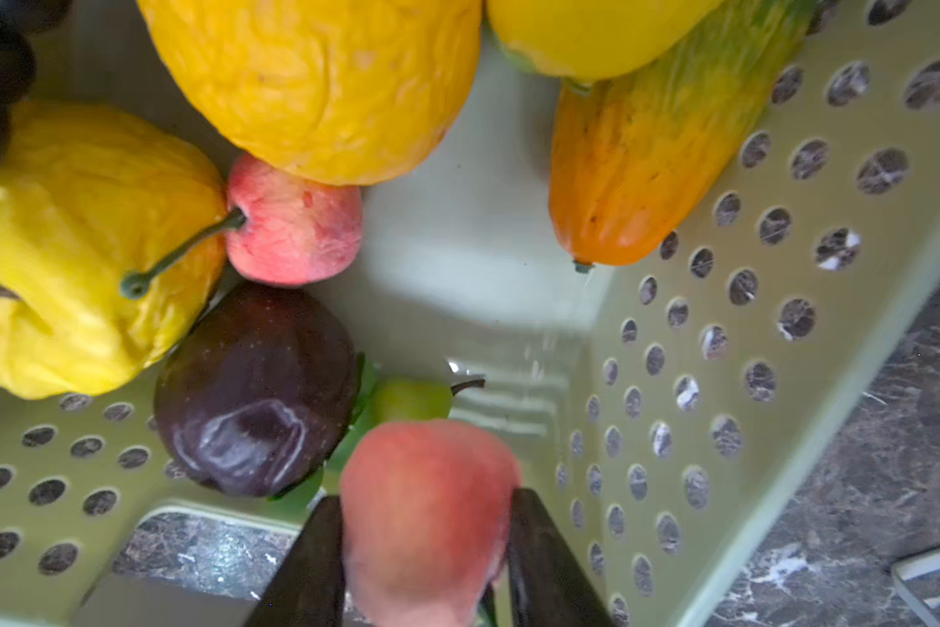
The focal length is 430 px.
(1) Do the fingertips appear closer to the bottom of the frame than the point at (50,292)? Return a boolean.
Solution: True.
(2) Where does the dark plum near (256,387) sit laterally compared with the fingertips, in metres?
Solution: Best guess: 0.044 metres to the left.
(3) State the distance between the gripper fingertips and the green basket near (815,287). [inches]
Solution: 3.5 inches, roughly.
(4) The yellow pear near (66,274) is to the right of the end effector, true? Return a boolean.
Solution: false
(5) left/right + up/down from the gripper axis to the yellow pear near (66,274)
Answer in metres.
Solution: Move the gripper 0.076 metres to the left and 0.045 metres up.
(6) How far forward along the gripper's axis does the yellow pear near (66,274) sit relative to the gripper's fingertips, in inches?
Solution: Roughly 0.8 inches ahead of the tips.
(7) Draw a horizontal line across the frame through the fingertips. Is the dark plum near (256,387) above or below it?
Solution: The dark plum near (256,387) appears above the fingertips in the frame.
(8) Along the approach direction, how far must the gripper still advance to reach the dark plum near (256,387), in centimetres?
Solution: 2.7 centimetres.
